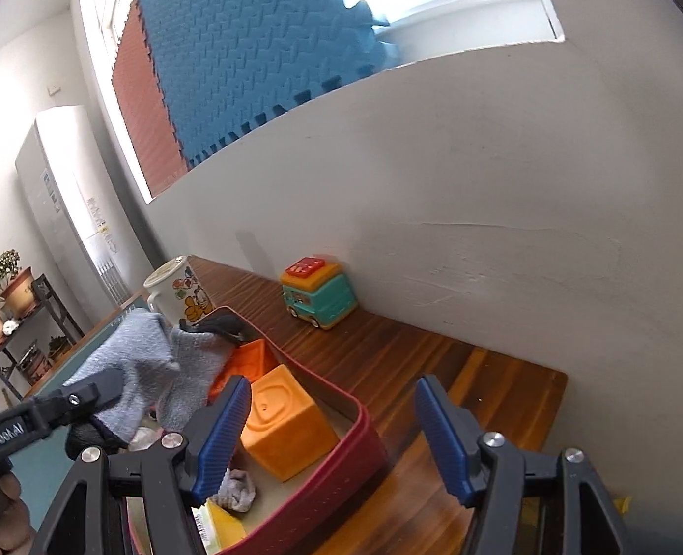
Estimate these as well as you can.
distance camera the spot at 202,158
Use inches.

Roughly 20.3 inches from the viewpoint.

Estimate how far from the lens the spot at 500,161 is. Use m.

It's 0.145 meters away.

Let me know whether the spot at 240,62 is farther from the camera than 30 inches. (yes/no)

No.

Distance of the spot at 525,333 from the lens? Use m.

Looks like 0.192 meters.

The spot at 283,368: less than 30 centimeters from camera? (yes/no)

Yes.

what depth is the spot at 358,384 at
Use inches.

9.7 inches or so.

